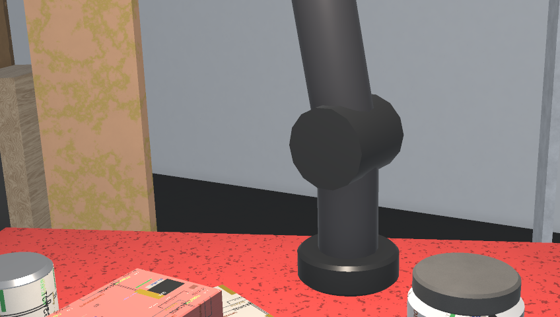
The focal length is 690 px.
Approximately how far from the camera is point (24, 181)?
229.5 cm

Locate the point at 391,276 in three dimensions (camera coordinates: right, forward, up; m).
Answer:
(0.123, 0.755, -0.130)

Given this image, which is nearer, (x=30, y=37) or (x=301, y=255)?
(x=301, y=255)

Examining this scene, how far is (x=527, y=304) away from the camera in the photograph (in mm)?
714

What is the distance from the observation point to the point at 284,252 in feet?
2.84

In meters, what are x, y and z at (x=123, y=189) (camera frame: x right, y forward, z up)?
(-0.377, 1.657, -0.074)

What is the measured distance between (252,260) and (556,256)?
36.7cm

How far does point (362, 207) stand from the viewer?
0.74 meters

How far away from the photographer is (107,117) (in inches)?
63.57

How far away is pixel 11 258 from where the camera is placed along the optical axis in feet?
1.83

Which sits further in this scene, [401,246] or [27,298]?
[401,246]

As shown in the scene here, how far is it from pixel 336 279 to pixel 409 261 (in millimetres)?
131

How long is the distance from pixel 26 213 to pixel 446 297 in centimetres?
212.9

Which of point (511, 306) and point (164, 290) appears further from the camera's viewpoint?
point (511, 306)

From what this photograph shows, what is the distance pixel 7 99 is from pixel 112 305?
2.03 metres

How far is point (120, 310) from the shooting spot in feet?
1.22

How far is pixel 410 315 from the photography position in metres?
0.46
